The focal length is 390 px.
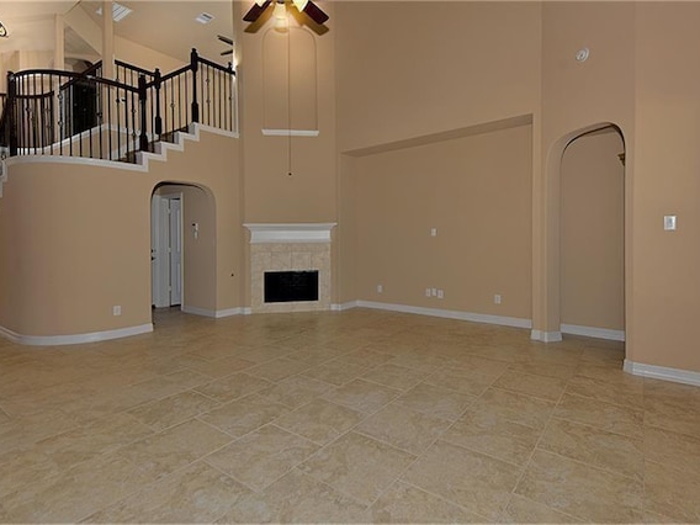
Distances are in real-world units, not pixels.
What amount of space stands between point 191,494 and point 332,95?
22.2 feet

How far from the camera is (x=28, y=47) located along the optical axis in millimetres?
9087

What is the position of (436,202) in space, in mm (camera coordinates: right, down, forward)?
(1471, -1010, 6626)

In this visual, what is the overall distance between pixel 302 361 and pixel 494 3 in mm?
5283

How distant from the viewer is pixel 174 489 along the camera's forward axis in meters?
2.00

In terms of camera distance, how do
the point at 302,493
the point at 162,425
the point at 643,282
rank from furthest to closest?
the point at 643,282 → the point at 162,425 → the point at 302,493

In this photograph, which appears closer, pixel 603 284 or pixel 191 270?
pixel 603 284

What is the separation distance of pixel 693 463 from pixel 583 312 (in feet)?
11.1

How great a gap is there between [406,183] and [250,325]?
11.9 feet

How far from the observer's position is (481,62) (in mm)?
5440

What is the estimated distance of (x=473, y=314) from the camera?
6.25 m

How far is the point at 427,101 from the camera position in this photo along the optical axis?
6.03 m

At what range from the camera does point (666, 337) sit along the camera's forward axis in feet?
12.0

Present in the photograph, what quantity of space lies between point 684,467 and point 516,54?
481cm

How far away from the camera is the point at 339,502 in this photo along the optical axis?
1.92m

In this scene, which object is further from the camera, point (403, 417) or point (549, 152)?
point (549, 152)

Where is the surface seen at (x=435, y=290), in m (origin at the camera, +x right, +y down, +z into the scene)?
(1.47, 0.48, 6.70)

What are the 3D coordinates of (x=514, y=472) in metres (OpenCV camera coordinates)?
(0.91, 1.17, 2.17)

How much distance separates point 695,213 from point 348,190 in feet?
16.9

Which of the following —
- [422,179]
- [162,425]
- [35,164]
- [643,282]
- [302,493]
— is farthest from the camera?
[422,179]

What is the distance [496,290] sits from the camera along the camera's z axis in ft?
19.8

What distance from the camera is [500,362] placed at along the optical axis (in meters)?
4.13

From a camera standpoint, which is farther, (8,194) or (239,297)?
(239,297)
